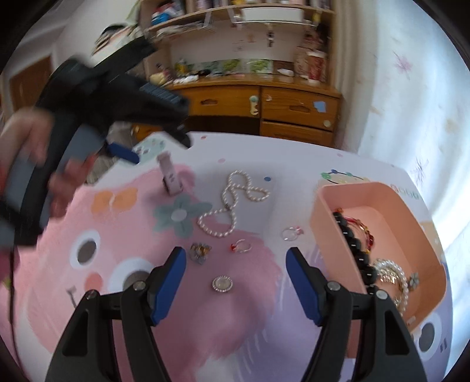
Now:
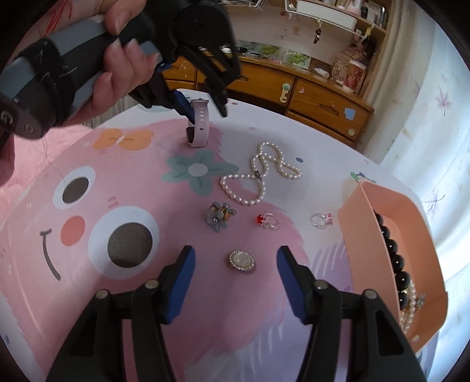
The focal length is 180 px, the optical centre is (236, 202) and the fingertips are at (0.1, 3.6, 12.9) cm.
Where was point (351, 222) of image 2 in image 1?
[319, 228]
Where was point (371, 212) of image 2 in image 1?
[330, 217]
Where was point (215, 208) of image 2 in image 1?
[195, 247]
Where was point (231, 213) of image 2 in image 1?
[208, 248]
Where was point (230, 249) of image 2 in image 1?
[212, 277]
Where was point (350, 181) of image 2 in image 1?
[321, 183]
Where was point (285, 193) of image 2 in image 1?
[255, 216]
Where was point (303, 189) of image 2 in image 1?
[272, 208]
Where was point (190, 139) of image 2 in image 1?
[167, 188]
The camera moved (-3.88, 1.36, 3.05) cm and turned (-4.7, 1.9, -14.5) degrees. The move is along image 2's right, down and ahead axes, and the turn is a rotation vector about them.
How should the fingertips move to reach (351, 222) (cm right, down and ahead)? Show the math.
Same point in image 1: (319, 228)
Lens distortion: too large to triangulate
Depth by eye ≈ 14.9 cm
Right of the camera ≈ 11.3 cm
Down from the camera ≈ 2.0 cm
Offset = (right, down, depth) - fingertips = (11.3, 2.0, 14.9) - (0.1, 3.6, 12.9) = (11.2, -1.6, 2.0) cm
If I closed now, would that point be between the fingertips? no
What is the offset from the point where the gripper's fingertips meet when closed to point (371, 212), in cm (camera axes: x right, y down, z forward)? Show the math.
Same point in image 1: (330, 217)
Lens distortion: too large to triangulate
Depth by eye ≈ 12.2 cm
Right of the camera ≈ 11.6 cm
Down from the camera ≈ 0.8 cm
Offset = (right, down, depth) - fingertips = (11.6, 0.8, 12.2) - (0.1, 3.6, 12.9) = (11.5, -2.8, -0.7) cm
If I closed now, would that point be between the fingertips? no
